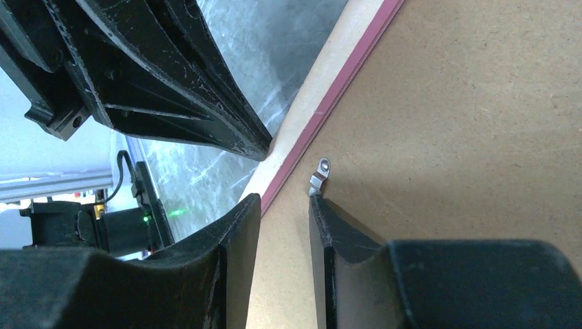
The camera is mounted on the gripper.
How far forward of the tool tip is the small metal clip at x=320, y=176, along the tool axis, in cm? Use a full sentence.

The axial distance from the jaws to the small metal clip at x=320, y=176 is 1.0 centimetres.

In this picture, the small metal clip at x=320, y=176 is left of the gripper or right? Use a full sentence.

With the gripper as reference, the small metal clip at x=320, y=176 sits to the right.

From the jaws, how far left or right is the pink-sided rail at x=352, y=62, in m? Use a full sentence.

Measured left/right from the fingertips, the pink-sided rail at x=352, y=62 sits 0.029 metres right.

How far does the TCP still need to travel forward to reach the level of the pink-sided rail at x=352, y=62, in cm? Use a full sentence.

In the pointing direction, the distance still to close between the jaws and the pink-sided rail at x=352, y=62 is 2.8 centimetres.

